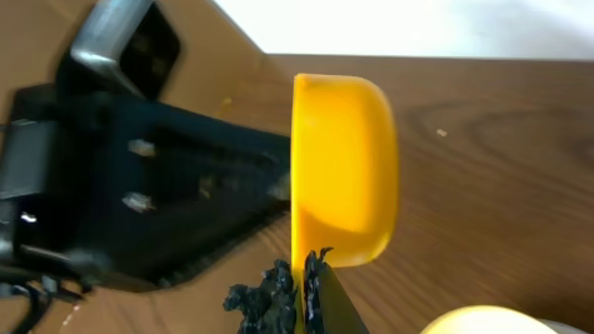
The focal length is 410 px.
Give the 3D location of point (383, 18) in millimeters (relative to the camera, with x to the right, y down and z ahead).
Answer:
(120, -208, 563)

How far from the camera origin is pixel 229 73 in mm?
924

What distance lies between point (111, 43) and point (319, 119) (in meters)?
0.115

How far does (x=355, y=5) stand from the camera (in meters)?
0.575

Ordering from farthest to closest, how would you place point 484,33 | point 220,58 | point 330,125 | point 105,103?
point 220,58, point 484,33, point 105,103, point 330,125

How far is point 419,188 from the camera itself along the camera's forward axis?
466mm

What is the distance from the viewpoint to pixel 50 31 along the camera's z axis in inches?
27.86

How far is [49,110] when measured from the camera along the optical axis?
5.40 inches

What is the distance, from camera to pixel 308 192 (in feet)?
0.337

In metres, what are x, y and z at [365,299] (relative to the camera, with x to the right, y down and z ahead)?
(0.072, 0.139, 0.432)

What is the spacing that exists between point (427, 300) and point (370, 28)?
1.301ft

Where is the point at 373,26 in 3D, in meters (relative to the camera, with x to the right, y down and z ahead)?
(0.112, -0.207, 0.595)

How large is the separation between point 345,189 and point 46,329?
0.968 metres

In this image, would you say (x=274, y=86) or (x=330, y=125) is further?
(x=274, y=86)

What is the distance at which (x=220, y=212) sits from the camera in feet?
0.456

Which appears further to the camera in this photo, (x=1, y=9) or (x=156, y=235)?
(x=1, y=9)

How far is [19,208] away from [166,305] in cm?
58.4

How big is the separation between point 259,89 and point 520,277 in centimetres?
64.0

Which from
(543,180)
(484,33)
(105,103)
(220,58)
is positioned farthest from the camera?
(220,58)

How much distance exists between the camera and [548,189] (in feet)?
1.228

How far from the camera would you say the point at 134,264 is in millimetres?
130

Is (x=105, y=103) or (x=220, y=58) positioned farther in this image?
(x=220, y=58)

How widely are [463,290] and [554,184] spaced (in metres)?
0.127
